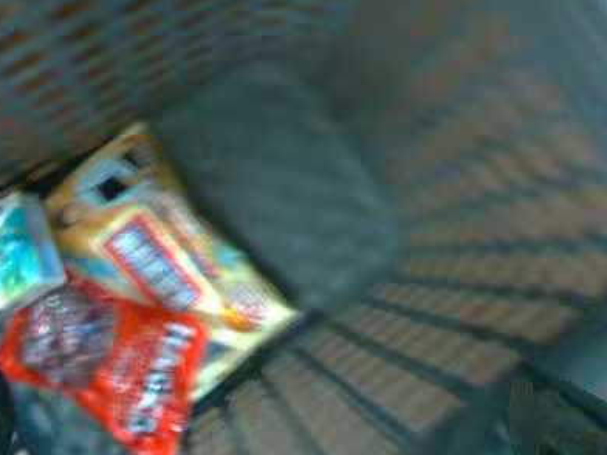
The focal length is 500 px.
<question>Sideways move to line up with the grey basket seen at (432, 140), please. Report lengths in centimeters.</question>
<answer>right 11.8 centimetres</answer>
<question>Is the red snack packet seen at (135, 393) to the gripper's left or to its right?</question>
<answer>left</answer>
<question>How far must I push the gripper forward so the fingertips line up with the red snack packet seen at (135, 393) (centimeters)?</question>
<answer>19.9 centimetres</answer>
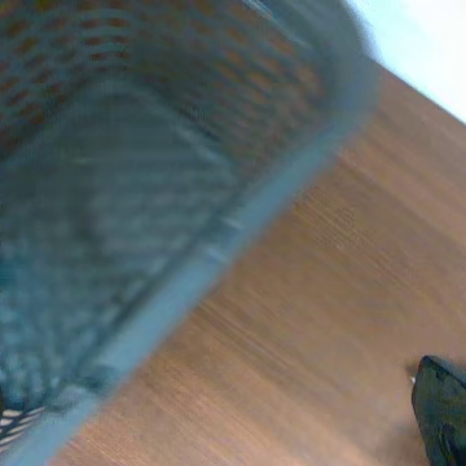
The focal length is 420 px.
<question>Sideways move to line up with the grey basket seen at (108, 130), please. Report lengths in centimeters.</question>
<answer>left 12.2 centimetres</answer>
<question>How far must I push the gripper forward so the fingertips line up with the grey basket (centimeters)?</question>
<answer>42.9 centimetres</answer>
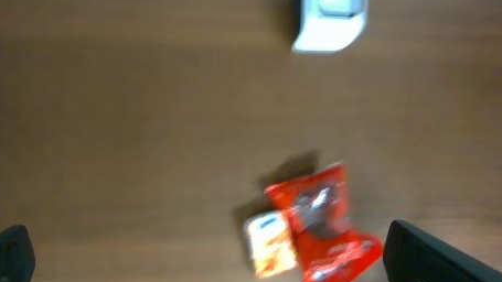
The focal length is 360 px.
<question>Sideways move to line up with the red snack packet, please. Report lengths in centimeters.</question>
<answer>right 15.7 centimetres</answer>
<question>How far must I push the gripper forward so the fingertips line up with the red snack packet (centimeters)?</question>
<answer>25.7 centimetres</answer>
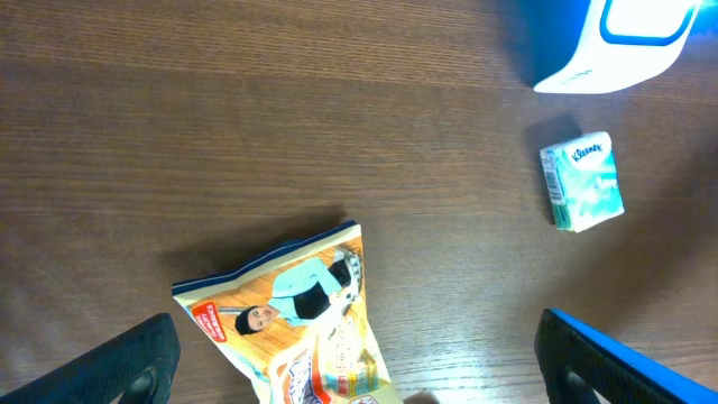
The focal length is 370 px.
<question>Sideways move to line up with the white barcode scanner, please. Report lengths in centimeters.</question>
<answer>right 18.8 centimetres</answer>
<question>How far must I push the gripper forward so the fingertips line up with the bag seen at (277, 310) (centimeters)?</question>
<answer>11.7 centimetres</answer>
